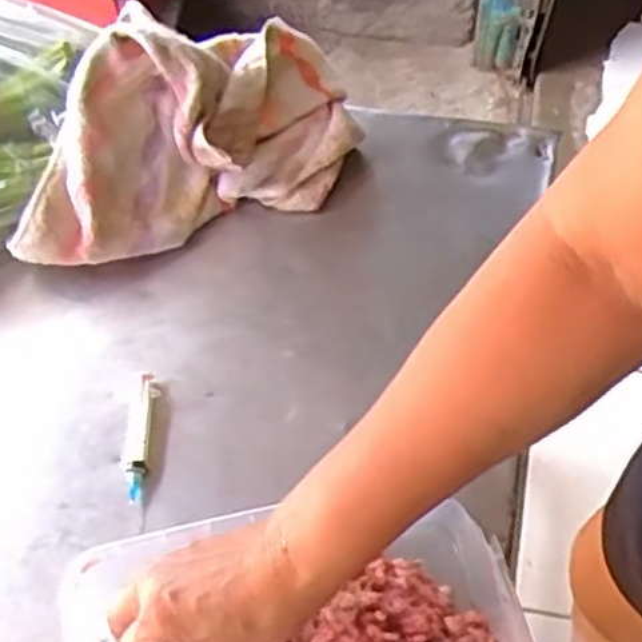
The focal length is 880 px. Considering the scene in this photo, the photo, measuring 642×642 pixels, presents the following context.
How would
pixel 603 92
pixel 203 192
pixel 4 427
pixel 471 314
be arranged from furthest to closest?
pixel 603 92
pixel 203 192
pixel 4 427
pixel 471 314

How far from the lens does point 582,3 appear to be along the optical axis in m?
1.815

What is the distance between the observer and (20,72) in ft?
2.251

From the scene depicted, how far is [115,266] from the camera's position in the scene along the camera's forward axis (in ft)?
2.274

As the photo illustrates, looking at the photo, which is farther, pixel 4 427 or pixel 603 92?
pixel 603 92

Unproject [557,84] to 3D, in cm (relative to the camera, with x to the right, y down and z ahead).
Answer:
(44.8, -44.8, 163.5)

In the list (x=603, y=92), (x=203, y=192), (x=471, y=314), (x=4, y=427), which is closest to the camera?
(x=471, y=314)

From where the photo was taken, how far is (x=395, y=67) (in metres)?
1.748

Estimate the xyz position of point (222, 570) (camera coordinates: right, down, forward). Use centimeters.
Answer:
(-5.2, 13.1, 46.7)

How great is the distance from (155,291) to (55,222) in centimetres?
9.1

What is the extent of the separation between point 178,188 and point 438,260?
216 millimetres

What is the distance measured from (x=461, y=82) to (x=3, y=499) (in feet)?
4.506

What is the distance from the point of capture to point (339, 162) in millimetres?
730

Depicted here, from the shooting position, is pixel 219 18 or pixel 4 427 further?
pixel 219 18

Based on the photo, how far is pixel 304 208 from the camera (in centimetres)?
71.7

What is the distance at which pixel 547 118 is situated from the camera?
163.8cm

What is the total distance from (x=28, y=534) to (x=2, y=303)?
0.175 m

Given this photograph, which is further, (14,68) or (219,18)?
(219,18)

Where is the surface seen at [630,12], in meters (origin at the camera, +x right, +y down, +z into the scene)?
(0.673, -0.670, 1.867)

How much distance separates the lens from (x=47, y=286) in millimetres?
684

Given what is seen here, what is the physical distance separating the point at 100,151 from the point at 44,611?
1.076ft

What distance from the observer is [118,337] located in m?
0.679

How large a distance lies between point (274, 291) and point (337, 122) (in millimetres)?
156
